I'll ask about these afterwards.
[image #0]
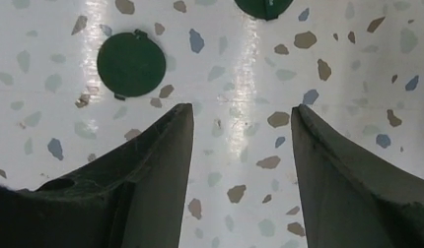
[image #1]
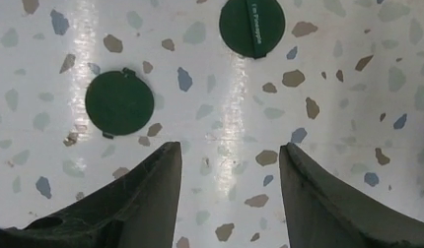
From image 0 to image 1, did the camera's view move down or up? up
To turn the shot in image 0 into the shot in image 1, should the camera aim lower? no
